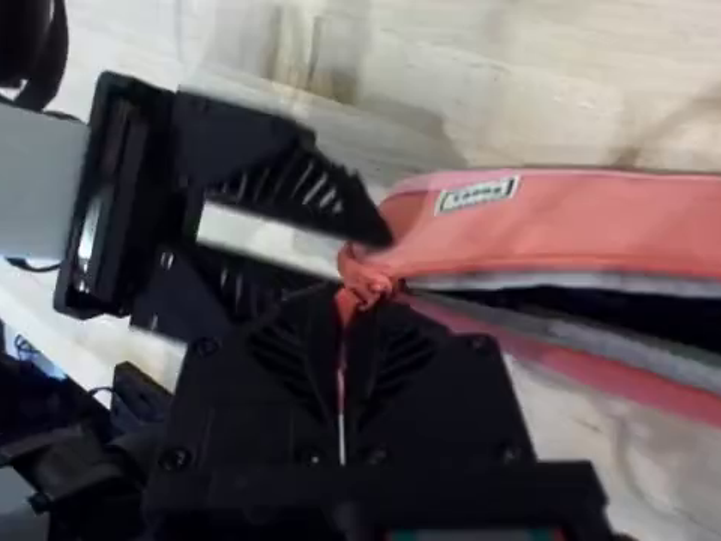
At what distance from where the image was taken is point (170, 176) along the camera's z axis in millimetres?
223

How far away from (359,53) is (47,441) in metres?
0.345

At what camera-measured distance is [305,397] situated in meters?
0.131

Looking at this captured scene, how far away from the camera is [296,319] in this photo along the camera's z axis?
15.9 cm

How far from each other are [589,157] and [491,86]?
0.063m

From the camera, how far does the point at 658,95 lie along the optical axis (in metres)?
0.257

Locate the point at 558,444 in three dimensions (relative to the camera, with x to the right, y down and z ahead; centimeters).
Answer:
(11.0, 9.7, 31.3)

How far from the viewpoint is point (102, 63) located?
1.502ft

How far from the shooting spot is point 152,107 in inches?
8.52

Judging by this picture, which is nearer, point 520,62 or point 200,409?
point 200,409

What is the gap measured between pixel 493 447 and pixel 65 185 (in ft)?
0.598

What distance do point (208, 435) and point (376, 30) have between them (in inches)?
10.82

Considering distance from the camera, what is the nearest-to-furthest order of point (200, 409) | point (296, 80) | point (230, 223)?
point (200, 409)
point (296, 80)
point (230, 223)

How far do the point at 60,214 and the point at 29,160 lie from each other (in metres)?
0.024

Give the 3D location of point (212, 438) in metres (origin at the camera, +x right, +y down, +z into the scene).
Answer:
(-0.032, 0.036, 0.118)

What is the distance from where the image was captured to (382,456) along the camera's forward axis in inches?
4.56

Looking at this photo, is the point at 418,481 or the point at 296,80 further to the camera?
the point at 296,80

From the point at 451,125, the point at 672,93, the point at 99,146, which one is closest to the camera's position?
the point at 99,146

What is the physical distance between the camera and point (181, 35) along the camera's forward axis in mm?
405

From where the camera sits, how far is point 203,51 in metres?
0.397

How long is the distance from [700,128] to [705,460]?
15.9 cm

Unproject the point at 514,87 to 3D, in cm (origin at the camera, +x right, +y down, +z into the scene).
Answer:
(8.0, -9.6, 28.9)

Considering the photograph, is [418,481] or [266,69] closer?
[418,481]
